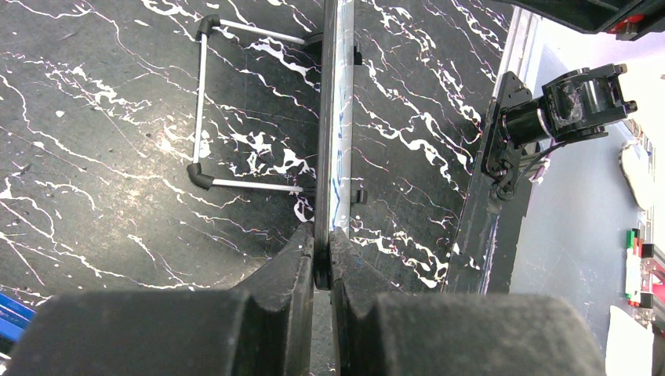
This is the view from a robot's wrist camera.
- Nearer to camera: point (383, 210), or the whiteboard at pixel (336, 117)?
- The whiteboard at pixel (336, 117)
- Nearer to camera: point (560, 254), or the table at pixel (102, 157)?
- The table at pixel (102, 157)
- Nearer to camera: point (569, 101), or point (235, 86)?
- Point (235, 86)
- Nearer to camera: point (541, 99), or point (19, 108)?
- Point (19, 108)
